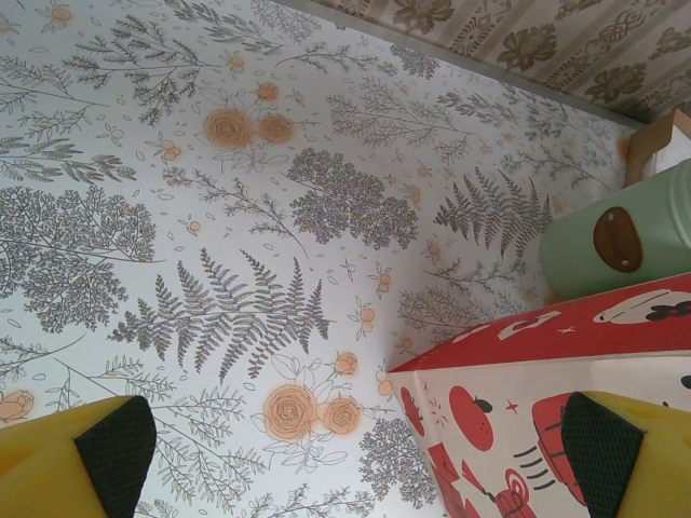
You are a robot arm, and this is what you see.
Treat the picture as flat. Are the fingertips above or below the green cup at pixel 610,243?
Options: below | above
below

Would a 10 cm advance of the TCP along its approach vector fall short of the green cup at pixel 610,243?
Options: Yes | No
Yes

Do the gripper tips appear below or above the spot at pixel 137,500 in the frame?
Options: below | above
above

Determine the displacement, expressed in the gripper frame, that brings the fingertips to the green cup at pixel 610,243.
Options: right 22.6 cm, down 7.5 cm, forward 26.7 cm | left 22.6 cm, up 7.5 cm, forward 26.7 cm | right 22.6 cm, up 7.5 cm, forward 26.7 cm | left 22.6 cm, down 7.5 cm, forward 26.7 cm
right 22.6 cm, down 7.5 cm, forward 26.7 cm

